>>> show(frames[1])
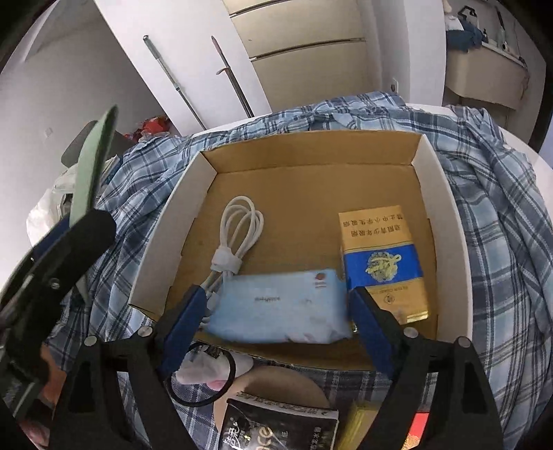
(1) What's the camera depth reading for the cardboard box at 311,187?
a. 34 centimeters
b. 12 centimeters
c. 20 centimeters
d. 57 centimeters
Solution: c. 20 centimeters
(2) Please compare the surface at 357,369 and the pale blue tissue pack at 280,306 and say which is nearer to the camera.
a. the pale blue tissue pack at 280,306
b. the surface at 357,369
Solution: b. the surface at 357,369
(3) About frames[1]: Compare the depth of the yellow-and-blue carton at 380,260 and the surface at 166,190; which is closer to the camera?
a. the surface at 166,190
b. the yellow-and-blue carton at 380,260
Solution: b. the yellow-and-blue carton at 380,260
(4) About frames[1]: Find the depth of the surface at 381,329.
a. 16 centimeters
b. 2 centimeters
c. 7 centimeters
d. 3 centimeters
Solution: c. 7 centimeters
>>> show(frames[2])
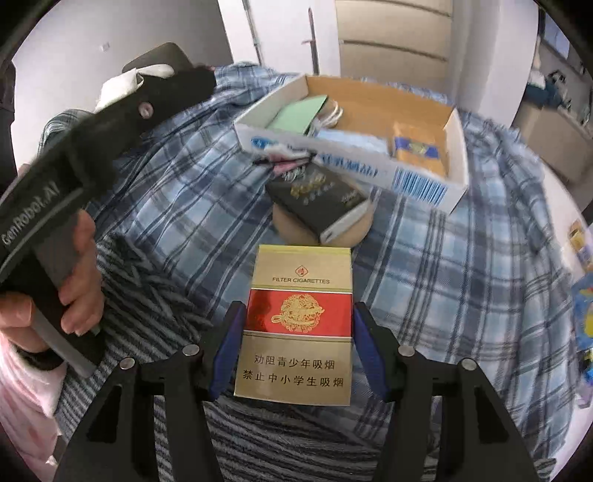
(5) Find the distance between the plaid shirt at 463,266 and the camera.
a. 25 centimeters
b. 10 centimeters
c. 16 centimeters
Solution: c. 16 centimeters
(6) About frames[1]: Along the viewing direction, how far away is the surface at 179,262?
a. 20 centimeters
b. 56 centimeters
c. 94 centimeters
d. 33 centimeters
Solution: a. 20 centimeters
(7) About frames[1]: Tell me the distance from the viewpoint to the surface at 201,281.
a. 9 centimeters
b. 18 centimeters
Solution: b. 18 centimeters
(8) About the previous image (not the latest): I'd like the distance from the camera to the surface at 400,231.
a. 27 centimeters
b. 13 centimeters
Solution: b. 13 centimeters
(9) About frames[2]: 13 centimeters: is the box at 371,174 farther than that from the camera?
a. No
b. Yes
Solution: b. Yes
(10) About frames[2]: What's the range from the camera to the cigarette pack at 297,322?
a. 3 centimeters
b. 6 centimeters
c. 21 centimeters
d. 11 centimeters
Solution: d. 11 centimeters
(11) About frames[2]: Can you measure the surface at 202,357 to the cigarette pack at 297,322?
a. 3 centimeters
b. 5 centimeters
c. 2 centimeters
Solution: b. 5 centimeters
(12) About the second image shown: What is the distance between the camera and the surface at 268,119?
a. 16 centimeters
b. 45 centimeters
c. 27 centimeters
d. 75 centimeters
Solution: c. 27 centimeters
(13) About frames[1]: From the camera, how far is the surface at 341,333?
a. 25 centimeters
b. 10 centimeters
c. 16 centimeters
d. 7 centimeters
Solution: b. 10 centimeters
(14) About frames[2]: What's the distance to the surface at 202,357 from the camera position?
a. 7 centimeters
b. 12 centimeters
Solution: a. 7 centimeters
